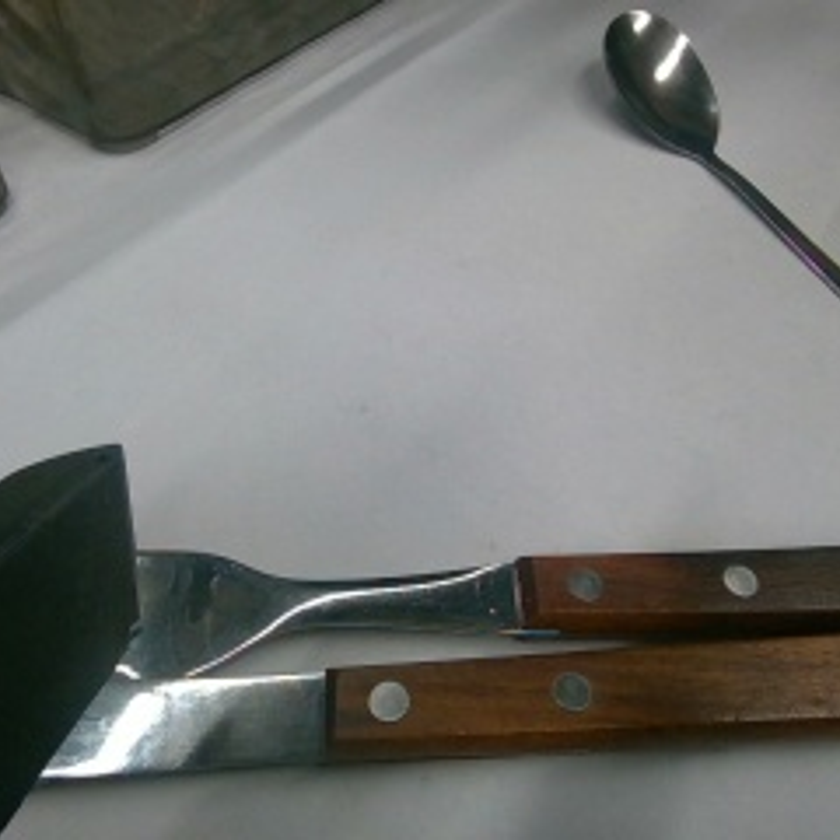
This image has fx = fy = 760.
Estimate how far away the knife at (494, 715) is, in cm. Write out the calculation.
Actual size ≈ 1.3 cm
Edge pixels: (492, 660), (497, 754)
Apparent size = sqrt((497 - 492)^2 + (754 - 660)^2) = 94 px
Distance = focal length * actual size / apparent size = 760 * 1.3 / 94 = 10.5 cm
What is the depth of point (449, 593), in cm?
12.9
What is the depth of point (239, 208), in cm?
19.4
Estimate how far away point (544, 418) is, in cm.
16.0
